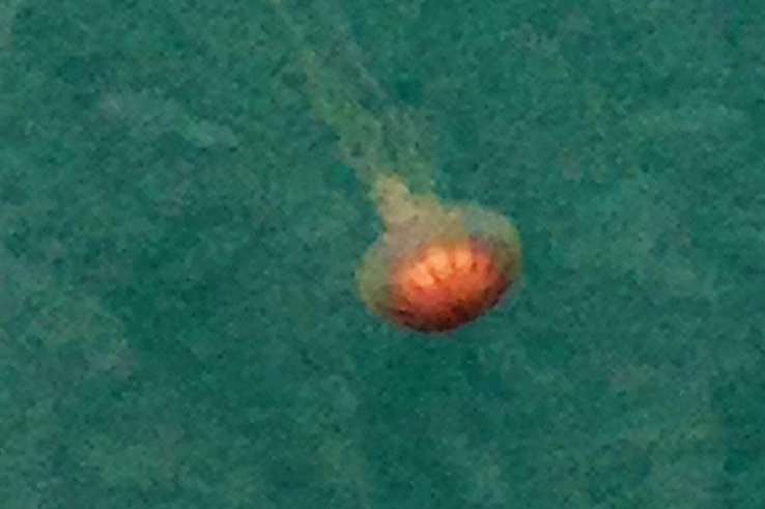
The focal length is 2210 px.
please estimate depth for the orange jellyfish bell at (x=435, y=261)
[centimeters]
It's roughly 390.5 centimeters from the lens.
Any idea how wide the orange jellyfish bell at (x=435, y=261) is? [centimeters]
Somewhere near 28.0 centimeters.
